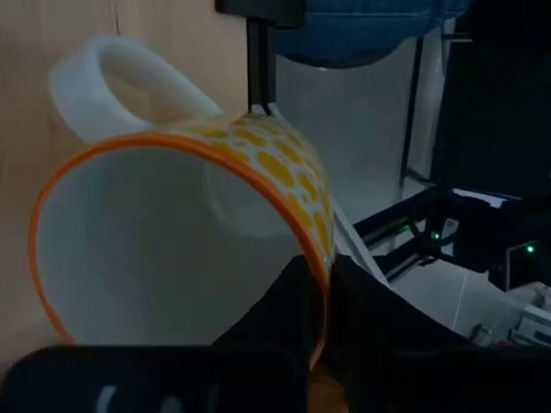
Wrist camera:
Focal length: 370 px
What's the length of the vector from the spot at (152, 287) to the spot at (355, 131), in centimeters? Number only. 136.7
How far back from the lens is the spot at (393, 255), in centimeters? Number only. 36.7
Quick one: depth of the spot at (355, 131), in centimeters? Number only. 142.1
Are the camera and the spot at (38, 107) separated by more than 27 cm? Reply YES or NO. NO
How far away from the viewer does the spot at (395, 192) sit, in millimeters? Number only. 1771
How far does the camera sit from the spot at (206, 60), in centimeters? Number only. 18.1
